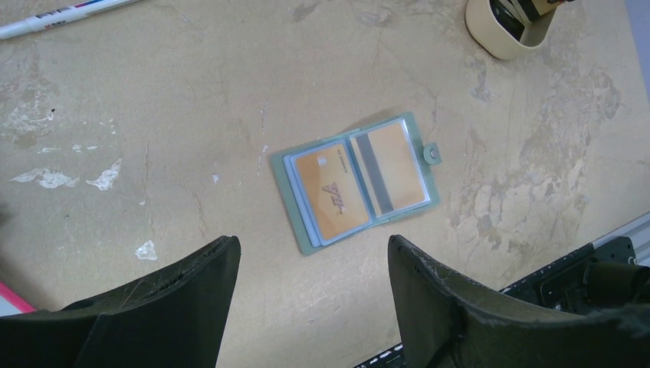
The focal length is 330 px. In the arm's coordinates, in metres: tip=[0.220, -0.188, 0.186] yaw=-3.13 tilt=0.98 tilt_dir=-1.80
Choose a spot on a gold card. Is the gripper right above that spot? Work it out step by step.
Gold card: pixel (323, 166)
Where the gripper would land: (259, 231)
Gap right in the image ~ 0.060 m
Gap up in the image ~ 0.063 m
Image right, in the arm's axes = (cos(yaw), sin(yaw)) = (cos(-3.13), sin(-3.13)) = (-1.000, -0.012)
Image up, in the arm's axes = (-sin(yaw), cos(yaw)) = (0.012, -1.000)
Move = gap right * image right + gap up * image up = 0.060 * (-1.000, -0.012) + 0.063 * (0.012, -1.000) = (-0.059, -0.064) m
Target = tip + move = (0.220, -0.188) + (-0.059, -0.064) = (0.161, -0.252) m
Length of the move = sqrt((-0.059)**2 + (-0.064)**2) = 0.087 m
Lined up (within 0.02 m)? 0.087 >= 0.02, so no
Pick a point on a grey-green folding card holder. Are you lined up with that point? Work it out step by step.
Grey-green folding card holder: pixel (366, 146)
Where the gripper would land: (259, 231)
Gap right in the image ~ 0.104 m
Gap up in the image ~ 0.087 m
Image right, in the arm's axes = (cos(yaw), sin(yaw)) = (cos(-3.13), sin(-3.13)) = (-1.000, -0.012)
Image up, in the arm's axes = (-sin(yaw), cos(yaw)) = (0.012, -1.000)
Move = gap right * image right + gap up * image up = 0.104 * (-1.000, -0.012) + 0.087 * (0.012, -1.000) = (-0.103, -0.088) m
Target = tip + move = (0.220, -0.188) + (-0.103, -0.088) = (0.117, -0.276) m
Length of the move = sqrt((-0.103)**2 + (-0.088)**2) = 0.135 m
Lined up (within 0.02 m)? 0.135 >= 0.02, so no
